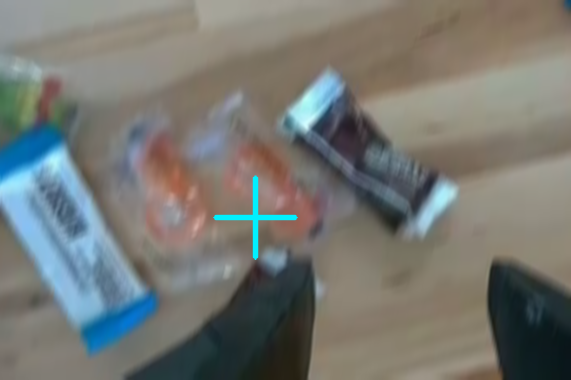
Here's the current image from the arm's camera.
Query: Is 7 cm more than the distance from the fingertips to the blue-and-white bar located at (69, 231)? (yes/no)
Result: No.
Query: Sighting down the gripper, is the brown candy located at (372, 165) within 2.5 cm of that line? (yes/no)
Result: Yes.
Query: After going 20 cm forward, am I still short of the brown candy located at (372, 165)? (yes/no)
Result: No.
